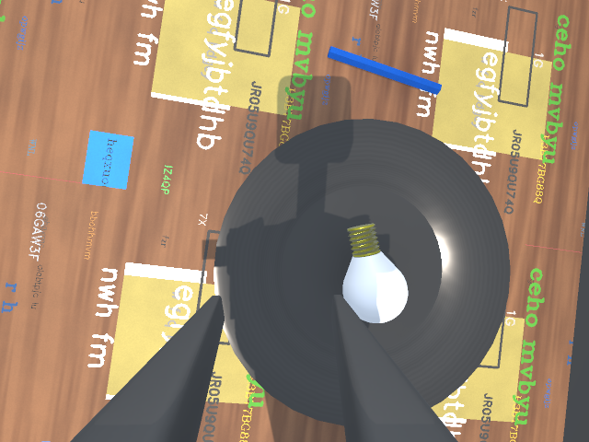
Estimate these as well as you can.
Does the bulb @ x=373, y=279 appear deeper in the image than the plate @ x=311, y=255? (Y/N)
N.
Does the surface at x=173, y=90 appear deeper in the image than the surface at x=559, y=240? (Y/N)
N.
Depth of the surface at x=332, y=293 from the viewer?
203 mm.
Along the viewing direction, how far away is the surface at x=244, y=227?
189 mm.
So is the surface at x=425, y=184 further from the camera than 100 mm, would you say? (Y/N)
Y.
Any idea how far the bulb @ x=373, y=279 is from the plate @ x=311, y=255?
45 mm.
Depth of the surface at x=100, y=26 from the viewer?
193 mm.
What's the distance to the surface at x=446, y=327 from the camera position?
206 mm.
